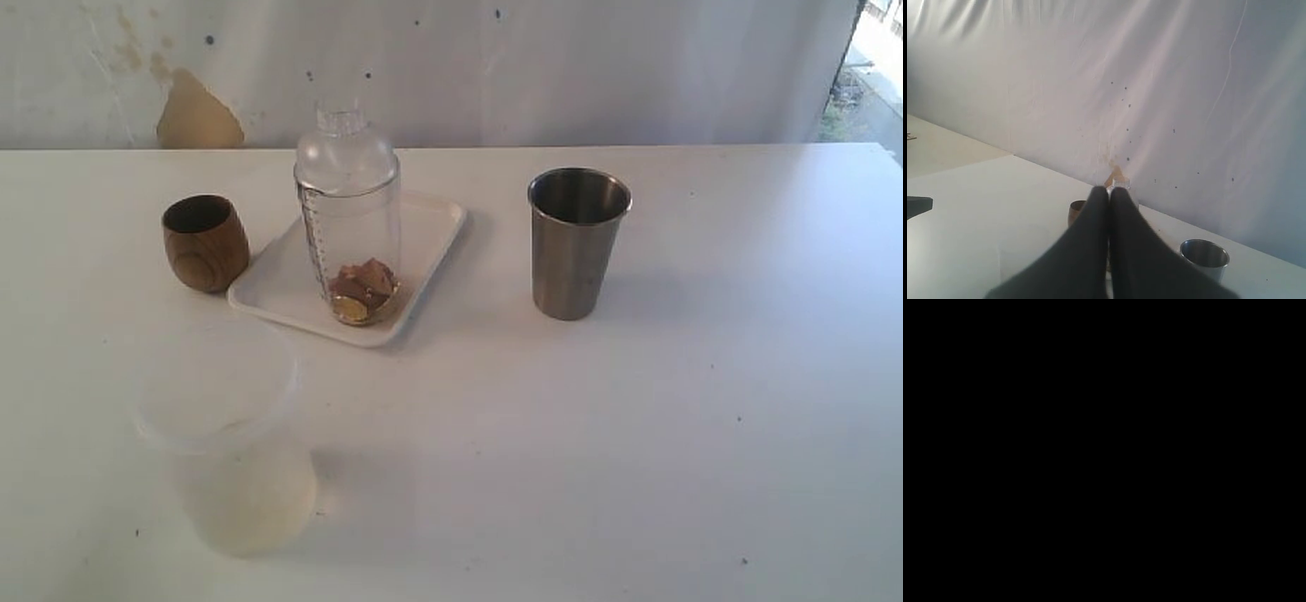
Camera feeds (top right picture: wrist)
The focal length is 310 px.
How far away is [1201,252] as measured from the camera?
24.27 inches

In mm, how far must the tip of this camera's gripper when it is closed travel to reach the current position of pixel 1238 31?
768

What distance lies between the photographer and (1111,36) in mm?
945

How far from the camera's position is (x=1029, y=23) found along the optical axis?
110.9 cm

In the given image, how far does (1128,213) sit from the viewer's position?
95 millimetres

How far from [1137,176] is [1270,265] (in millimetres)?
445

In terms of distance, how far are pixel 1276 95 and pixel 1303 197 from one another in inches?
10.16

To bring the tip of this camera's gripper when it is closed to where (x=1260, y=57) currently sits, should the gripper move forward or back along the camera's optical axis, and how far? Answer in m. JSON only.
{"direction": "forward", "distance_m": 0.623}

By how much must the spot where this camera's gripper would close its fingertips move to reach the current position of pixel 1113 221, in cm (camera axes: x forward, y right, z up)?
(-2.3, 0.1, 0.7)

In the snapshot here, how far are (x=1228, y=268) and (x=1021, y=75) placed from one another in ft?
3.089

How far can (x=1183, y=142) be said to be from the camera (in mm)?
910

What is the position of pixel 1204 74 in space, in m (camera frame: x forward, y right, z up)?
(0.825, 0.264, 0.164)

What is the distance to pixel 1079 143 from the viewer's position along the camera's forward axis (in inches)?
44.34

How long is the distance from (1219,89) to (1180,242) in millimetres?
424

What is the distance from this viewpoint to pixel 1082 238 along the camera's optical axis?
82 mm

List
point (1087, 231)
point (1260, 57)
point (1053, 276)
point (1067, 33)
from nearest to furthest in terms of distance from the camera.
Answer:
point (1053, 276) < point (1087, 231) < point (1260, 57) < point (1067, 33)

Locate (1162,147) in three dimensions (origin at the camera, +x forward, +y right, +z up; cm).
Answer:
(95.5, 17.7, -3.8)

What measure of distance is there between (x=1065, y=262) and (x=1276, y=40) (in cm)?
80.5

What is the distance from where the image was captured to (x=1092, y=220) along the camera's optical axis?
92 millimetres

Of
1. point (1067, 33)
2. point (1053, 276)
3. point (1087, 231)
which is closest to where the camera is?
point (1053, 276)

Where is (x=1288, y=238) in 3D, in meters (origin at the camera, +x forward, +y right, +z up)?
(0.787, 0.464, -0.261)

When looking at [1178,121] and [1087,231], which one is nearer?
[1087,231]

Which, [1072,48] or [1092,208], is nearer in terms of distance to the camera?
[1092,208]

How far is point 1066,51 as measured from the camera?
105.4 centimetres

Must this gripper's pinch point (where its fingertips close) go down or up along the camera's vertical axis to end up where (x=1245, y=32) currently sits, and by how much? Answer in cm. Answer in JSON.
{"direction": "up", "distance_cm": 28.4}

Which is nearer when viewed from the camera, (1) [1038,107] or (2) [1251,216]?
(2) [1251,216]

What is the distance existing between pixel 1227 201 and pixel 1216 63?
0.382m
